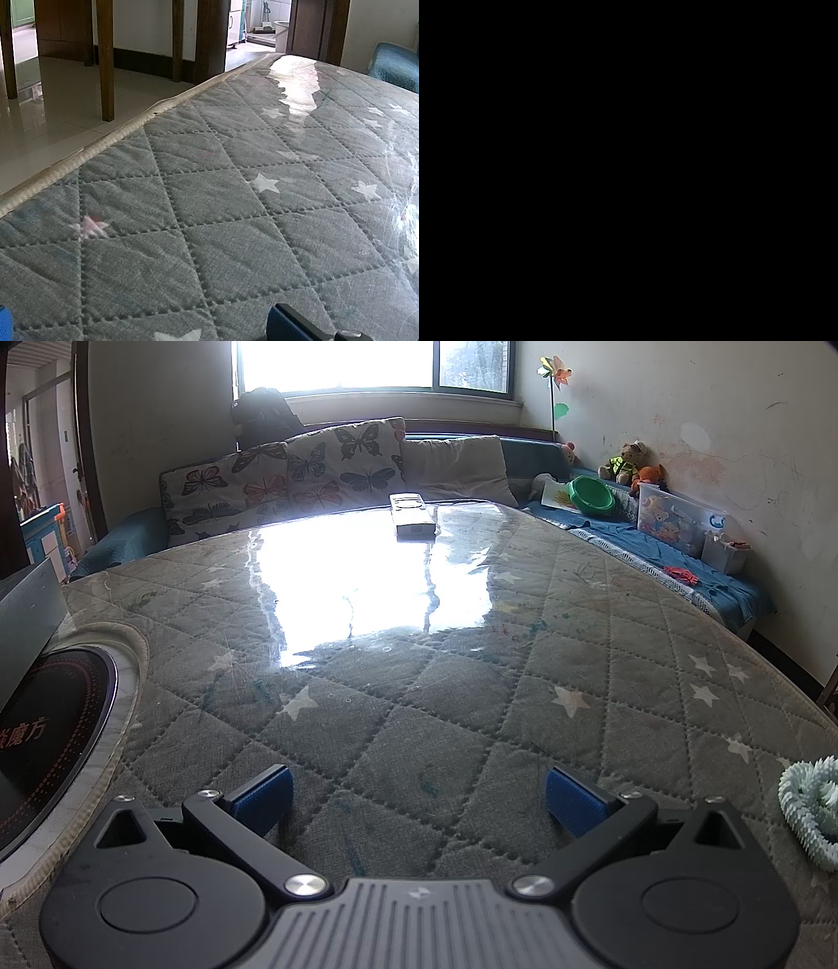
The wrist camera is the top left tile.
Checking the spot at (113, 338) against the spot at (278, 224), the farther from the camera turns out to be the spot at (278, 224).
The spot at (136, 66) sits 255.8 cm from the camera.
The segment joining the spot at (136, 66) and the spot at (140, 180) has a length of 246.1 cm.
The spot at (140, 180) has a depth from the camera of 24.4 cm.
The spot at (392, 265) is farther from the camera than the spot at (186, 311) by 3.9 cm.
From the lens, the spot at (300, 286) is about 18.0 cm away.
